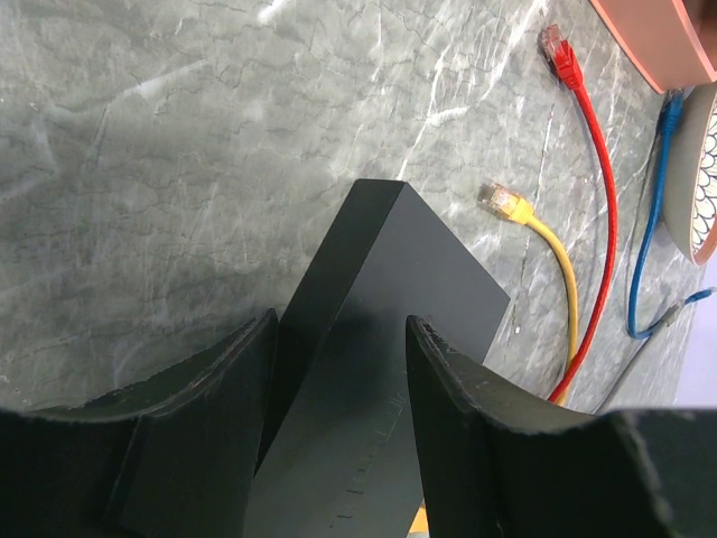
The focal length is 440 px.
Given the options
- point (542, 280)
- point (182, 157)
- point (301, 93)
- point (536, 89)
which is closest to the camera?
point (182, 157)

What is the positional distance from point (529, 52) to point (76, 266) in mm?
232

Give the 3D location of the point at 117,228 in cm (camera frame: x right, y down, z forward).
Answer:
(-6.4, -1.2, 11.6)

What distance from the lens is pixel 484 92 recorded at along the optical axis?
0.21 metres

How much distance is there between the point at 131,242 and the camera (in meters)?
0.12

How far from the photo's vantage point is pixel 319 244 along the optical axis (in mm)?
162

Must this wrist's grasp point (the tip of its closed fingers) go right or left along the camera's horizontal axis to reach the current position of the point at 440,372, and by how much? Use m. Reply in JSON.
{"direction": "right", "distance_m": 0.024}

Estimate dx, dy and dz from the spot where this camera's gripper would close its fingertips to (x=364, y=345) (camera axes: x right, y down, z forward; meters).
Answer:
(0.009, 0.008, 0.002)

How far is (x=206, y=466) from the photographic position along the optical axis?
8.5 centimetres

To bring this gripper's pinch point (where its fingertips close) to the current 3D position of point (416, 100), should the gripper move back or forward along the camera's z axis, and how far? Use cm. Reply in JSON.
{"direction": "forward", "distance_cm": 3.2}

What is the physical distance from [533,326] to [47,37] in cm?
28.8

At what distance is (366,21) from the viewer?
15.7cm

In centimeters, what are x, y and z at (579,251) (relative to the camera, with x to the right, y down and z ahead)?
(16.6, -1.5, 32.5)

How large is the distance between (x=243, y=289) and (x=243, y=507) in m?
0.06

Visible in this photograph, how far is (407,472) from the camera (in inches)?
7.14

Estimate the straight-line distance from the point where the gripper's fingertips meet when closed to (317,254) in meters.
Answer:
0.03

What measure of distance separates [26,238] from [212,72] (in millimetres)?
65

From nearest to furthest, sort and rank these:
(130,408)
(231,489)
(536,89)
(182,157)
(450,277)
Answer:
(130,408) < (231,489) < (182,157) < (450,277) < (536,89)

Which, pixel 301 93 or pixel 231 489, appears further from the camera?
pixel 301 93

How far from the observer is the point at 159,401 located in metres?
0.07

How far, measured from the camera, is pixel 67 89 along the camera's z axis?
103mm

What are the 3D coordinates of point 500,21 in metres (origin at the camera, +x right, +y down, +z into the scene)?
(0.069, -0.120, 0.209)

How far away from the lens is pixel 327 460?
150 mm

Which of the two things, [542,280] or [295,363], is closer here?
[295,363]

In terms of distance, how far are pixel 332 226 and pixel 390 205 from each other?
0.03 metres

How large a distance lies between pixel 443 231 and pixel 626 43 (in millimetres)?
248
